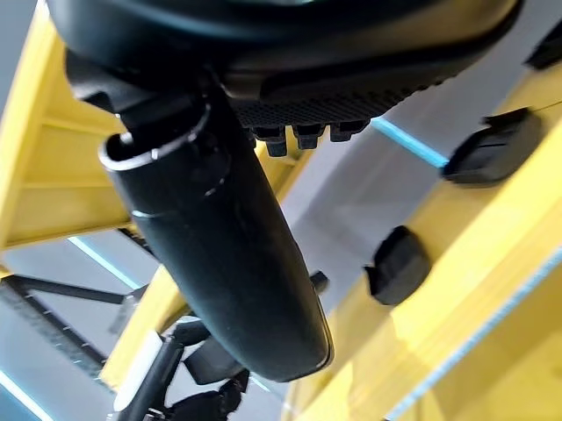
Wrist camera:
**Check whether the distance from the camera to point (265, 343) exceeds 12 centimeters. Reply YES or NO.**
NO

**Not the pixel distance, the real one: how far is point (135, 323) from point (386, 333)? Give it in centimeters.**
~45.9 centimeters

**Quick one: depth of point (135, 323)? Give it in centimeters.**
About 49.0 centimeters from the camera.

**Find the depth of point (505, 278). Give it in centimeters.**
Around 34.3 centimeters.

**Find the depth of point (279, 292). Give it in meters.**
The depth is 0.077 meters.

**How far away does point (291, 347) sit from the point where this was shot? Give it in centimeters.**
Estimated at 8.6 centimeters.

